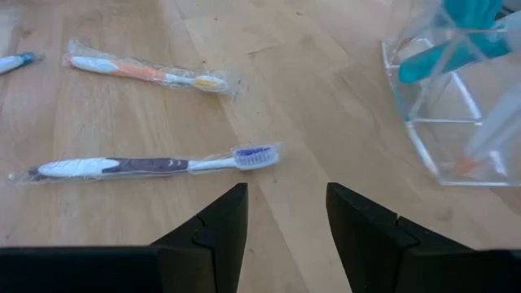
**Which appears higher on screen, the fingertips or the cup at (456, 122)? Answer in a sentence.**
In the photo, the cup at (456, 122) appears higher than the fingertips.

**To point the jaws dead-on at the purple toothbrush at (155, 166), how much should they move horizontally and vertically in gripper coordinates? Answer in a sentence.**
You'd move 0.087 meters to the left and 0.022 meters down.

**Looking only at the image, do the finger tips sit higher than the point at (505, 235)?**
Yes.

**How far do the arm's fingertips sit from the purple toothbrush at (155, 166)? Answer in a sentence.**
That's about 0.116 meters.

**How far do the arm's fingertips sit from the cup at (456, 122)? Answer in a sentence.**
That's about 0.181 meters.

